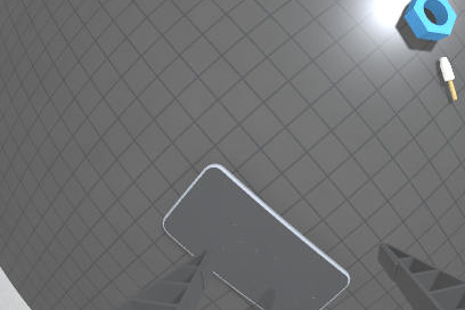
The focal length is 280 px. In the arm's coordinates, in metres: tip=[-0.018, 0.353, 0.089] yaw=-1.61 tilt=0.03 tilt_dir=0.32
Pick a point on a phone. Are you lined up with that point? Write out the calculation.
Phone: pixel (254, 247)
Spot straight below the gripper: (290, 204)
Offset right in the picture ~ -0.029 m
Offset up in the picture ~ -0.034 m
Picture right, in the arm's axes = (cos(yaw), sin(yaw)) = (cos(-1.61), sin(-1.61)) = (-0.039, -0.999)
Picture up, in the arm's axes = (-sin(yaw), cos(yaw)) = (0.999, -0.039)
Move = offset right * picture right + offset up * picture up = -0.029 * (-0.039, -0.999) + (-0.034) * (0.999, -0.039) = (-0.033, 0.030) m
Target = tip + move = (-0.018, 0.353) + (-0.033, 0.030) = (-0.051, 0.383) m
Length of the move = sqrt((-0.033)**2 + 0.030**2) = 0.045 m
Lined up (within 0.02 m)? 0.045 >= 0.02, so no
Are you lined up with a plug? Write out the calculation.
Plug: pixel (448, 74)
Spot straight below the gripper: (290, 204)
Offset right in the picture ~ 0.138 m
Offset up in the picture ~ 0.106 m
Picture right, in the arm's axes = (cos(yaw), sin(yaw)) = (cos(-1.61), sin(-1.61)) = (-0.039, -0.999)
Picture up, in the arm's axes = (-sin(yaw), cos(yaw)) = (0.999, -0.039)
Move = offset right * picture right + offset up * picture up = 0.138 * (-0.039, -0.999) + 0.106 * (0.999, -0.039) = (0.101, -0.142) m
Target = tip + move = (-0.018, 0.353) + (0.101, -0.142) = (0.083, 0.211) m
Length of the move = sqrt(0.101**2 + (-0.142)**2) = 0.174 m
Lined up (within 0.02 m)? 0.174 >= 0.02, so no
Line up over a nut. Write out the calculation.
Nut: pixel (438, 11)
Spot straight below the gripper: (290, 204)
Offset right in the picture ~ 0.136 m
Offset up in the picture ~ 0.165 m
Picture right, in the arm's axes = (cos(yaw), sin(yaw)) = (cos(-1.61), sin(-1.61)) = (-0.039, -0.999)
Picture up, in the arm's axes = (-sin(yaw), cos(yaw)) = (0.999, -0.039)
Move = offset right * picture right + offset up * picture up = 0.136 * (-0.039, -0.999) + 0.165 * (0.999, -0.039) = (0.160, -0.142) m
Target = tip + move = (-0.018, 0.353) + (0.160, -0.142) = (0.142, 0.211) m
Length of the move = sqrt(0.160**2 + (-0.142)**2) = 0.214 m
Already lined up (within 0.02 m)? 0.214 >= 0.02, so no
